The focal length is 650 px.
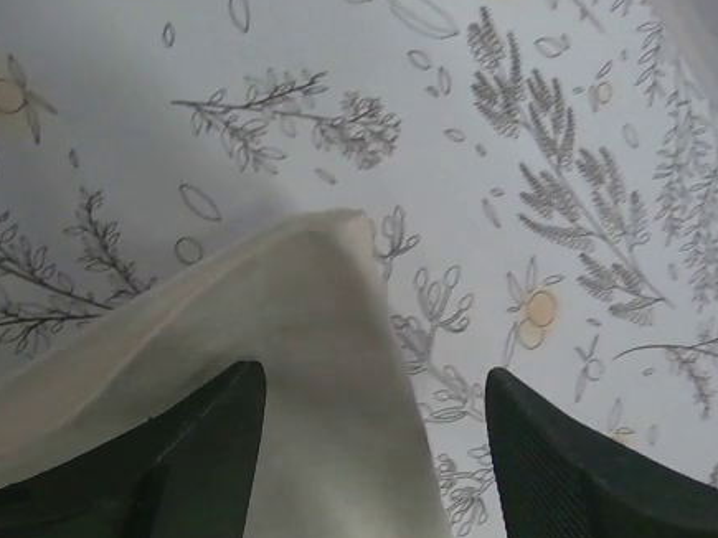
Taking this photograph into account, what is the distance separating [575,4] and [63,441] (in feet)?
0.581

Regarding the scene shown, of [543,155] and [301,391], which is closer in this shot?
[301,391]

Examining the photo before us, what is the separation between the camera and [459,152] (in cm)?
17.7

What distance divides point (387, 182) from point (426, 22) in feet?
0.141

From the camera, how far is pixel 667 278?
209 mm

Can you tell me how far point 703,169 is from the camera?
0.213 meters

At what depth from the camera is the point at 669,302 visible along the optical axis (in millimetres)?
210

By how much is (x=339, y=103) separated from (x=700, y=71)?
13.0cm

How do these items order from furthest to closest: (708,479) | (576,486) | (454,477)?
(708,479) > (454,477) > (576,486)

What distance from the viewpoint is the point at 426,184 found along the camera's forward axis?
17.3 centimetres

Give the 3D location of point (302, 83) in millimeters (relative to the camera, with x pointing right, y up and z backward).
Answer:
(-13, 45, -159)

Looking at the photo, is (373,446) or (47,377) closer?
(47,377)

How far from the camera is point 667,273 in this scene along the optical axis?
0.686ft

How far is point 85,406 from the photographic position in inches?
5.44

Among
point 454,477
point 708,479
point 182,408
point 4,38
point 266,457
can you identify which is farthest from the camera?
point 708,479

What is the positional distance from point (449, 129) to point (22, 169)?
4.07 inches

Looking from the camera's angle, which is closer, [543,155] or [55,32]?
[55,32]

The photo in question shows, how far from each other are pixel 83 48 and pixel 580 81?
0.439 ft

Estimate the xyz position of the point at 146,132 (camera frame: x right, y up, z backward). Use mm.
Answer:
(-47, 30, -146)

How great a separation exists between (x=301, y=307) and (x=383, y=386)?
0.103 feet

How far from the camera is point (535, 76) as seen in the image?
18.5 cm

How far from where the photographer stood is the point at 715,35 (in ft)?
0.724

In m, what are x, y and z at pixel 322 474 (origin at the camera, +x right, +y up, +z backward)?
(-0.009, -0.052, -0.162)
